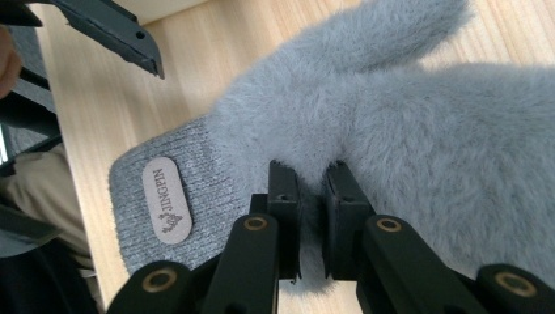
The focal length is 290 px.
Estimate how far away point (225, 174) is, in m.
0.10
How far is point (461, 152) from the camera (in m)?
0.10
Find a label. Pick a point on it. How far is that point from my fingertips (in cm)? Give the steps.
Where the fingertips would meet: at (299, 178), depth ≈ 11.2 cm
Label: at (168, 207), depth ≈ 10.0 cm
Ahead = object depth - fingertip depth = 10.0 - 11.2 = -1.2 cm
Right of the fingertips ≈ -4.7 cm
Down from the fingertips ≈ 0.9 cm
Total distance = sqrt(ahead^2 + right^2 + down^2) = sqrt((-1.2)^2 + (-4.7)^2 + 0.9^2) = 4.9 cm
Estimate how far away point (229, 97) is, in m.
0.11
